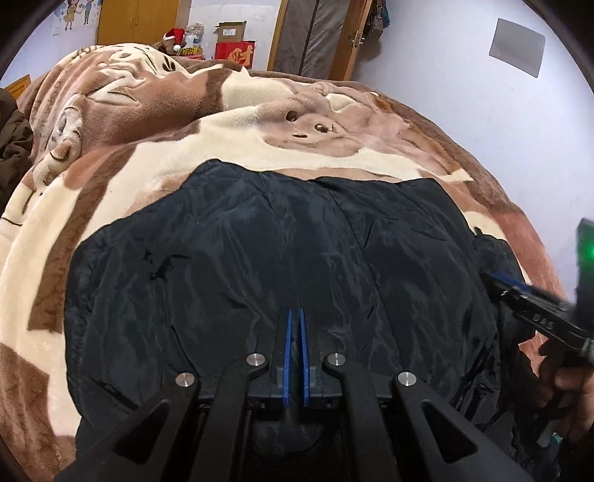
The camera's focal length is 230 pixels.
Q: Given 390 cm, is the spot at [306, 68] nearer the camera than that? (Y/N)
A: Y
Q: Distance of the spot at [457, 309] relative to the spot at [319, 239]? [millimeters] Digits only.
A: 105
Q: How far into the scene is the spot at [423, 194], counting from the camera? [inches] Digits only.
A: 7.4
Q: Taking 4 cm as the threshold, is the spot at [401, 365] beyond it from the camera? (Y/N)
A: Y
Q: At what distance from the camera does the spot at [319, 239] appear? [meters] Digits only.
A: 0.140
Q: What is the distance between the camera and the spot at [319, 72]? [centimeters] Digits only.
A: 215.9
